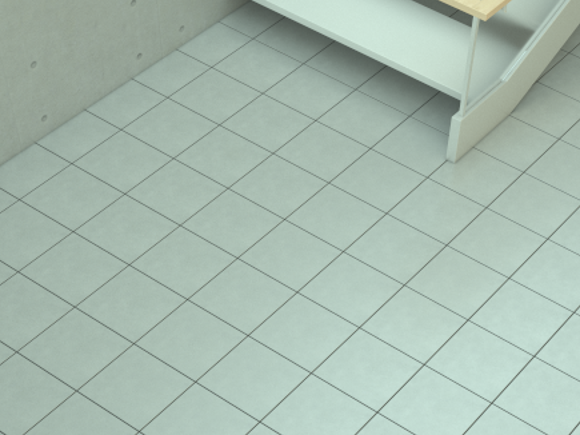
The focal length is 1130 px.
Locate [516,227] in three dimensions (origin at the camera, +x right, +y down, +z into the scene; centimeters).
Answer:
(101, 4, 519)

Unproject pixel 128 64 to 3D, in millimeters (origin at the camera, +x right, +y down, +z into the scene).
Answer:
(-765, -685, 5911)

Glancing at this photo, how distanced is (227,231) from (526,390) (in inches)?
59.2

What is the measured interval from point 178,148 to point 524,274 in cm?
171

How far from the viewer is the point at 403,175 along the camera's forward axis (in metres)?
5.45

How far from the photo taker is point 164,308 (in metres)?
4.77

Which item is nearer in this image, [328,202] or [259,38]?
[328,202]

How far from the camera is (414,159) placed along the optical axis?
5.54 m

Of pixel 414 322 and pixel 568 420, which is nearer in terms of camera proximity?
pixel 568 420

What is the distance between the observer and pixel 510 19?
17.7 ft

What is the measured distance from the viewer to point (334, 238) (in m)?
5.11

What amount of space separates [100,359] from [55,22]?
1623 mm

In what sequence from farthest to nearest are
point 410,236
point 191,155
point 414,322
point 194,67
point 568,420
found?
point 194,67 → point 191,155 → point 410,236 → point 414,322 → point 568,420

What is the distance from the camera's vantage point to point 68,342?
4.61m

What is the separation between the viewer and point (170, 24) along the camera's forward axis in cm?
605

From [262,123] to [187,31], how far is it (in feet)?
2.48

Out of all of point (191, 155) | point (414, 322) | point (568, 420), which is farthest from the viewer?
point (191, 155)

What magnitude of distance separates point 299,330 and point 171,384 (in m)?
0.59

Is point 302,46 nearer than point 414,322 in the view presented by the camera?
No

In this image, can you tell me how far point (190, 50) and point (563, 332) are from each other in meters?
2.51

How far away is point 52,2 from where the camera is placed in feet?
17.6

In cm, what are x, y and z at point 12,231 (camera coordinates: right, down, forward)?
(-119, 8, 511)

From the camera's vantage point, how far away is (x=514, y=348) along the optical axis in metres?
4.62
